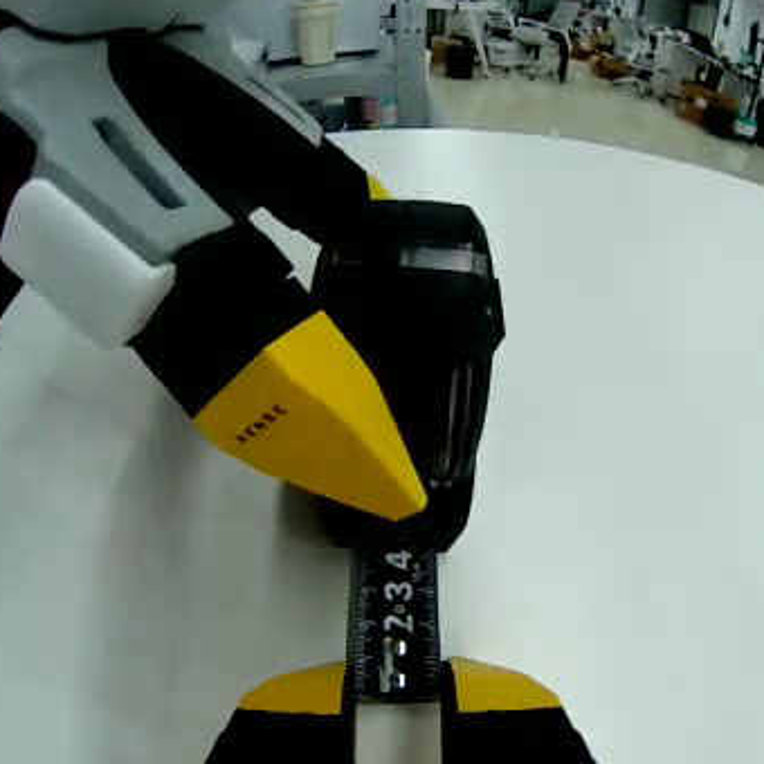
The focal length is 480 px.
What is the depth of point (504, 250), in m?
0.244
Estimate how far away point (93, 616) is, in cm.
13.0
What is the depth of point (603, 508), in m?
0.156
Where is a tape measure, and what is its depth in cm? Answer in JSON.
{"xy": [394, 652], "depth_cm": 11.2}
